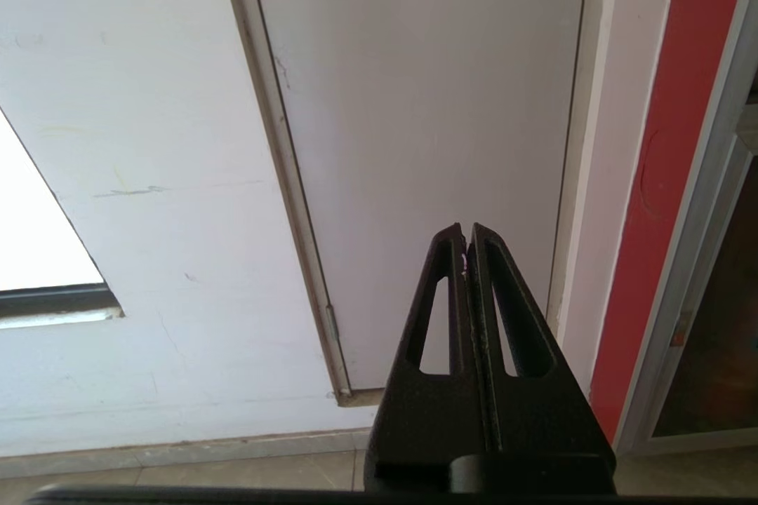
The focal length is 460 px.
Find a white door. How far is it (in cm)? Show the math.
Pixel: (425, 140)
Edge pixels: (306, 194), (560, 194)
Size in the image = 560 - 306 = 254 px
Physical size ≈ 49.5 cm
Distance = focal length × physical size / size in the image = 460 × 49.5 / 254 = 89.6 cm
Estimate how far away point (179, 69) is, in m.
0.730
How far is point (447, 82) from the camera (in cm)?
77.6
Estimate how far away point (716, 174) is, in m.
0.644
